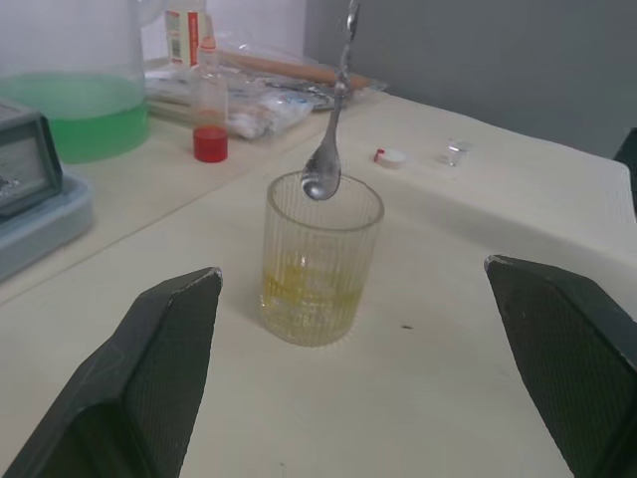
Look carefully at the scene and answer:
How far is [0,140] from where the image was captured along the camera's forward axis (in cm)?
24.8

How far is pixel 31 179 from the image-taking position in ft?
0.895

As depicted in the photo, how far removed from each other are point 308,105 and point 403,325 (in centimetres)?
35.7

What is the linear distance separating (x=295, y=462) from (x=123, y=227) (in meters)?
0.234

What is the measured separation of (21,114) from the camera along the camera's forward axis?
0.258 metres

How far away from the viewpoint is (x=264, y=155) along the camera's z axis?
458 mm

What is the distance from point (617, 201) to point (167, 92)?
0.569 metres

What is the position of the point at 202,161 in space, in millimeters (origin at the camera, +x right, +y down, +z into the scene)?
(-127, -85, 429)

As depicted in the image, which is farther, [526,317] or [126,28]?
[126,28]

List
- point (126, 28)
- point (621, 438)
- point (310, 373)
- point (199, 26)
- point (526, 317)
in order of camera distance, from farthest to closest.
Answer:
point (199, 26), point (126, 28), point (310, 373), point (526, 317), point (621, 438)

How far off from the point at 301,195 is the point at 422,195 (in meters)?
0.219

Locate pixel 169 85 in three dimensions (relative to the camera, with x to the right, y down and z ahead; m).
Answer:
(-0.189, -0.197, 0.494)

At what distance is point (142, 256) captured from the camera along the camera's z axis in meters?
0.300

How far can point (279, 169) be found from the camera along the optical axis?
0.436 meters

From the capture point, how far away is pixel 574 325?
68 millimetres

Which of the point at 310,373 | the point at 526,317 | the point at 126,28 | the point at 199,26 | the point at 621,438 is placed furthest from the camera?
the point at 199,26

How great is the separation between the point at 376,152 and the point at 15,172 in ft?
1.173

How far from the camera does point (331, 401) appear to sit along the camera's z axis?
220 millimetres

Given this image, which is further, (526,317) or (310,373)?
(310,373)

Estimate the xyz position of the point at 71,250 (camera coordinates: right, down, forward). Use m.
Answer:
(-0.188, 0.008, 0.294)

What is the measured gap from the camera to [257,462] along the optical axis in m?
0.188

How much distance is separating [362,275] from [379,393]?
7.0 centimetres

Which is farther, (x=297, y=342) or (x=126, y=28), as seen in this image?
(x=126, y=28)
